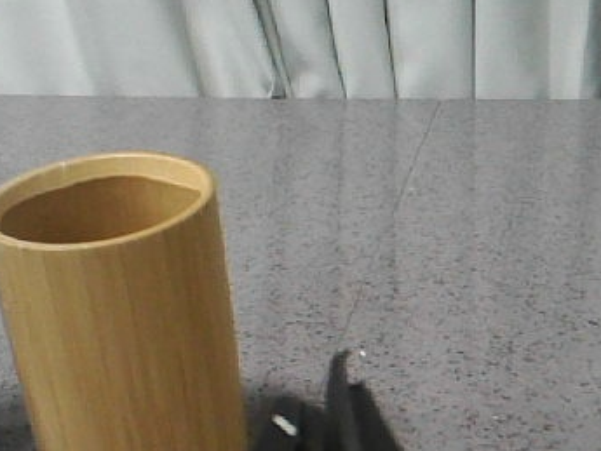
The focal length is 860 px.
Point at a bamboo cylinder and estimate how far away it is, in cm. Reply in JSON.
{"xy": [107, 248], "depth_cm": 26.8}
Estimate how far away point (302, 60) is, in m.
0.80
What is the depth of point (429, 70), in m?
0.77
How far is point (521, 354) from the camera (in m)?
0.42
